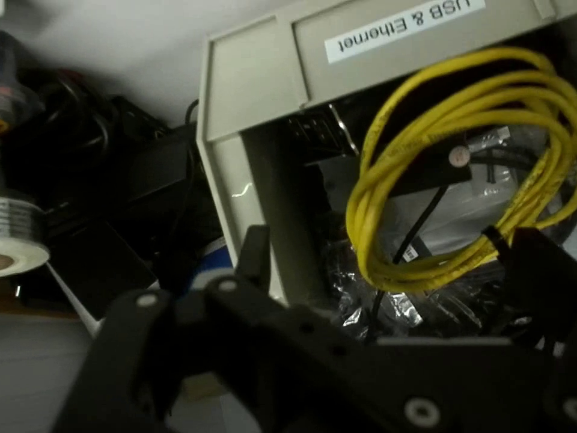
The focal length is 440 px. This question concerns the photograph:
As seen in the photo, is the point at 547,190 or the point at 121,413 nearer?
the point at 121,413

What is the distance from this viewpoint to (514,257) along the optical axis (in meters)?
0.155

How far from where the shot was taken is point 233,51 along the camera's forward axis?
0.220 metres

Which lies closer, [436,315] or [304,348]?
[304,348]

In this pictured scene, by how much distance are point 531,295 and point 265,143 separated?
0.510 ft

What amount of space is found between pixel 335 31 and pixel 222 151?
0.077 meters

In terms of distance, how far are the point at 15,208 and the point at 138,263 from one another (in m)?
0.098

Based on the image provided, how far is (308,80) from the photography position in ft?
0.672

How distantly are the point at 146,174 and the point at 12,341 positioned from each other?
0.644ft

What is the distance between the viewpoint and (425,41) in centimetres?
19.2

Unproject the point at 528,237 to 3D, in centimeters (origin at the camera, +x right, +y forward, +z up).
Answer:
(8.0, 14.4, -0.7)

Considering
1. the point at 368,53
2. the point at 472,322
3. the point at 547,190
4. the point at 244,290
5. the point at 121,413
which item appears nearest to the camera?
the point at 121,413

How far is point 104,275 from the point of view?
0.986 ft

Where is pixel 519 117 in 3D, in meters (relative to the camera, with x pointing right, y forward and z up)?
(0.104, 0.195, 0.045)

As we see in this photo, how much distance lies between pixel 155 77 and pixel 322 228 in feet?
0.500

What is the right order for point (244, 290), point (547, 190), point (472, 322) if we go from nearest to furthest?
1. point (244, 290)
2. point (547, 190)
3. point (472, 322)

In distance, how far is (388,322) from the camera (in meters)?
0.314

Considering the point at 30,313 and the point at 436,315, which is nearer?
the point at 436,315

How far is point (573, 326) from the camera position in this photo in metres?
0.089

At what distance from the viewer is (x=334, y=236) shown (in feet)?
1.019

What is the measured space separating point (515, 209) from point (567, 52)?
8.7cm

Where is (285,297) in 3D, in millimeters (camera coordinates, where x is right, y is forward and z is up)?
(-1, 213, -39)

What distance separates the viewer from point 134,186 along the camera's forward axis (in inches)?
12.61
